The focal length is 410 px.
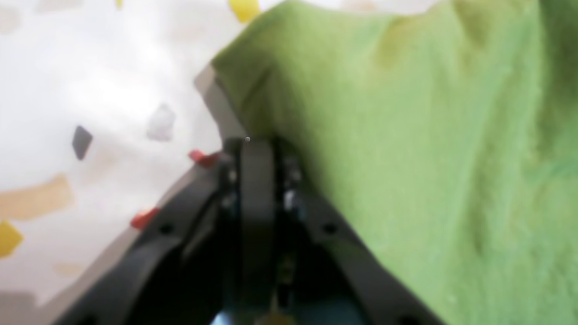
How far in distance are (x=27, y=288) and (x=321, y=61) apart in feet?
0.30

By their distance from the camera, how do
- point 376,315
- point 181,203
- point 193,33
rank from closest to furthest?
1. point 376,315
2. point 181,203
3. point 193,33

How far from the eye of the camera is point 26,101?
0.308 feet

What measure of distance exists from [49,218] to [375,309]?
0.255 ft

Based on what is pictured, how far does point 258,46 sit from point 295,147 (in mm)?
28

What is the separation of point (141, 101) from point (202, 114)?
1.7 centimetres

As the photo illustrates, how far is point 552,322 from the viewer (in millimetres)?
173

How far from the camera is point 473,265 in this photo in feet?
0.49

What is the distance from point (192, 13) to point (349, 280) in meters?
0.09

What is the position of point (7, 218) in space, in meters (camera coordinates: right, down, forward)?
(-0.066, 0.013, 0.089)

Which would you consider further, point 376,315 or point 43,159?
point 43,159

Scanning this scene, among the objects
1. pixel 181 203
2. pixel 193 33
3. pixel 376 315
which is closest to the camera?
pixel 376 315

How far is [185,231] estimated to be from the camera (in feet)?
0.28

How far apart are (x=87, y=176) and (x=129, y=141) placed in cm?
1.4

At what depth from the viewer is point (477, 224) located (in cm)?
15.5

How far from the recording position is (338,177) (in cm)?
11.3

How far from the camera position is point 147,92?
0.11 meters

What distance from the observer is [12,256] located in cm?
8.9

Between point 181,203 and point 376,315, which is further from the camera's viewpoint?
point 181,203

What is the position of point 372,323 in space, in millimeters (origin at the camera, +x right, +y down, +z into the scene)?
(13, 25, 64)

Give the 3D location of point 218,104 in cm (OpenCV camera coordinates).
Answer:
(-2.1, -1.7, 12.1)

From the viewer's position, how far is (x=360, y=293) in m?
0.07
